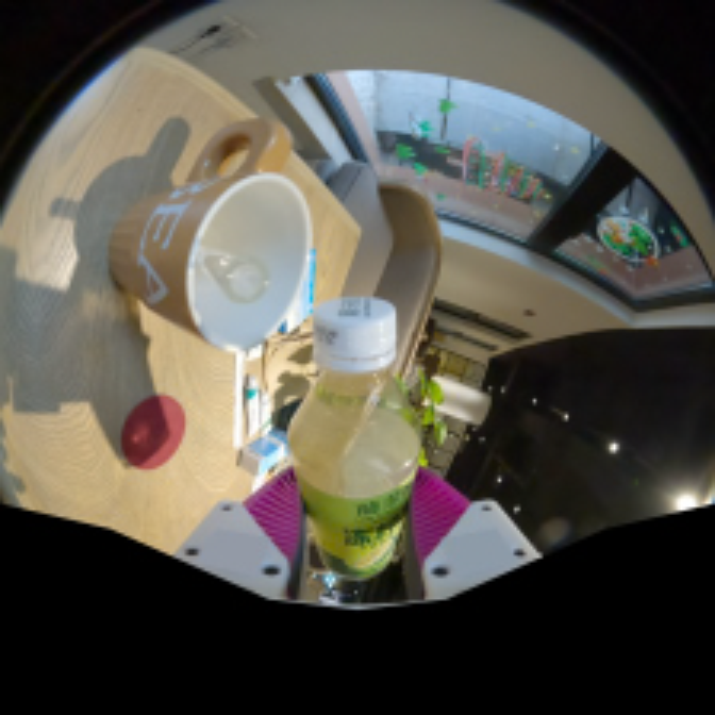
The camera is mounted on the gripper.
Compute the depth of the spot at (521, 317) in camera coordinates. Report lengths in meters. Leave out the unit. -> 2.704
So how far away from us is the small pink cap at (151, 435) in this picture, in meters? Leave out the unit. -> 0.214
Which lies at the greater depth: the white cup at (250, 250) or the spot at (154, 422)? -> spot at (154, 422)
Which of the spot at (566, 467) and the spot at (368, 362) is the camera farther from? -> spot at (566, 467)
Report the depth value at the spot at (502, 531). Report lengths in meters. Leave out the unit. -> 0.075
